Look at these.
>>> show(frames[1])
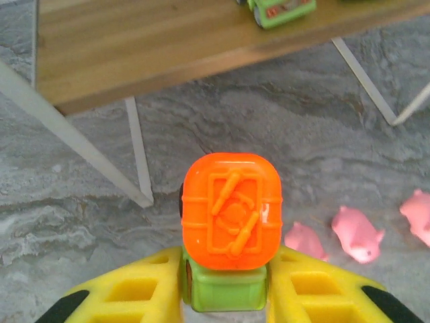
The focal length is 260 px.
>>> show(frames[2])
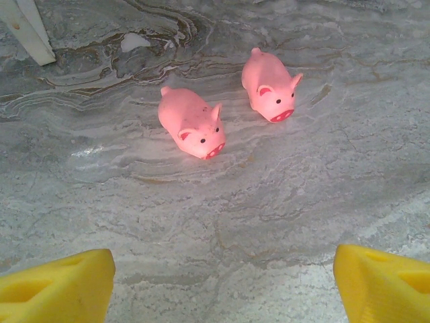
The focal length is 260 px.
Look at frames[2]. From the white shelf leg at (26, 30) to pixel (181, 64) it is 9.8 centimetres.
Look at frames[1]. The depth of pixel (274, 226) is 6.1 centimetres.
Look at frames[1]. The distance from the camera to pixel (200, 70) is 14.1 centimetres.
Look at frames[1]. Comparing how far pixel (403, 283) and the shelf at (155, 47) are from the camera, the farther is pixel (403, 283).
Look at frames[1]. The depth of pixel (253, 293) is 6.8 centimetres.
